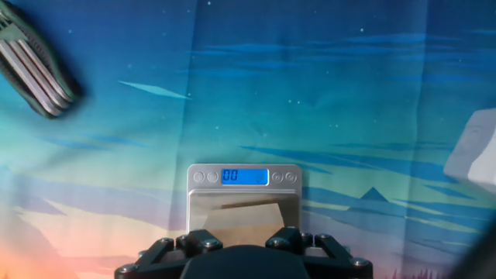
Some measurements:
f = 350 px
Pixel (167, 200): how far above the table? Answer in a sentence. It's 0.0 inches up.
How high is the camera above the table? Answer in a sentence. The camera is at 13.0 inches.
